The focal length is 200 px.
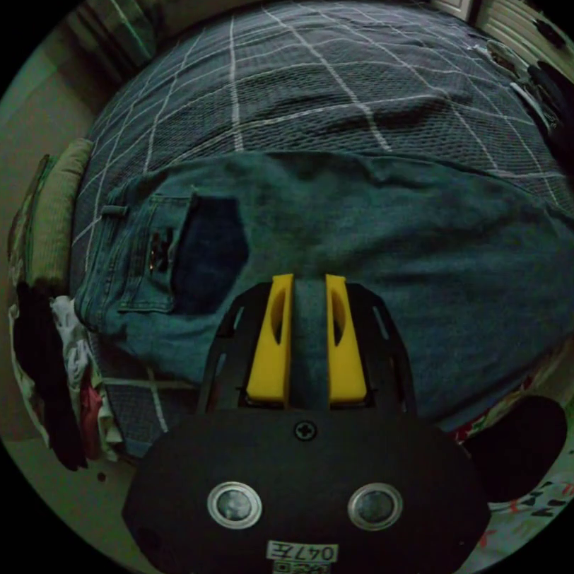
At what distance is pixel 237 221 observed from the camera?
0.198 metres

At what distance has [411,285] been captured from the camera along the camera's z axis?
0.556 feet

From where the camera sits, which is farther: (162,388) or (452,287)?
(162,388)

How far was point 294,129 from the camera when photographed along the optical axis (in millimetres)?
226

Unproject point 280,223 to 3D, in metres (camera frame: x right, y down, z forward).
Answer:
(-0.007, -0.062, 0.191)

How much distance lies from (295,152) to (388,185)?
108 mm

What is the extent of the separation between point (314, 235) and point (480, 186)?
0.769ft

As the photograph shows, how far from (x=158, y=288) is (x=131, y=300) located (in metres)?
0.046

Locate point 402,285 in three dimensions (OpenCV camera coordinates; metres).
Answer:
(0.111, 0.000, 0.171)

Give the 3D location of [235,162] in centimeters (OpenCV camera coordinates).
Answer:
(-6.4, -14.2, 20.1)

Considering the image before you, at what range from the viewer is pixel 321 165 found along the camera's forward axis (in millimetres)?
186

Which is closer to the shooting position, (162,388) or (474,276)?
(474,276)

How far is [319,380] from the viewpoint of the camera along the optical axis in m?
0.154

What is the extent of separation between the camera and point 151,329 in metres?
0.183

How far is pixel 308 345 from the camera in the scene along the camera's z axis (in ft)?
0.540

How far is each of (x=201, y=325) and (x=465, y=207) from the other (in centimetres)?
31.6

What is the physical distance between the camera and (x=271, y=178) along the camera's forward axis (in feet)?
0.627

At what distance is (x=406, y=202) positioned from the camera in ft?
0.577

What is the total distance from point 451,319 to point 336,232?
149 mm

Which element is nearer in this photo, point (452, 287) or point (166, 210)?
point (452, 287)

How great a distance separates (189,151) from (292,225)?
23.1 cm
